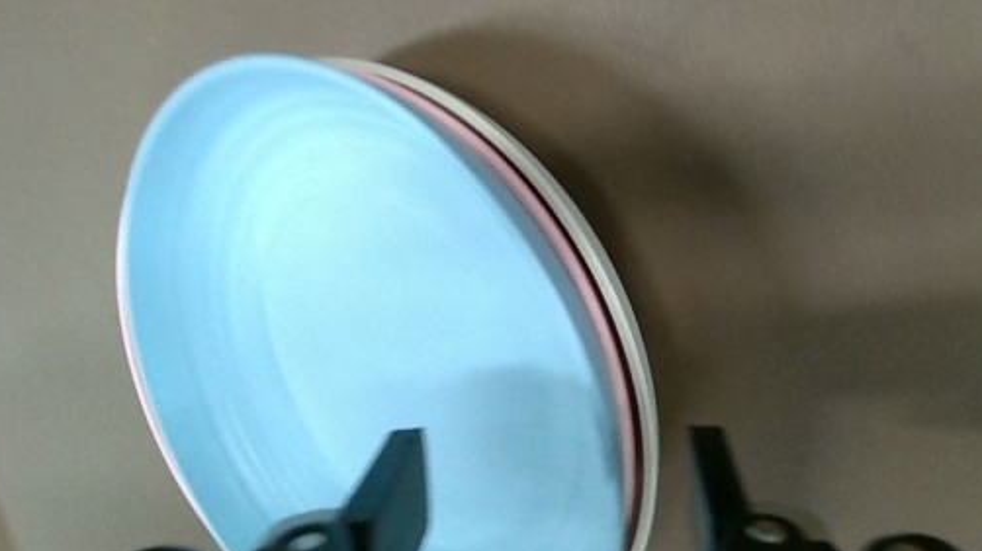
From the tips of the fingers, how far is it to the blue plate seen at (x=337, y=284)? About 0.107 m from the blue plate seen at (x=337, y=284).
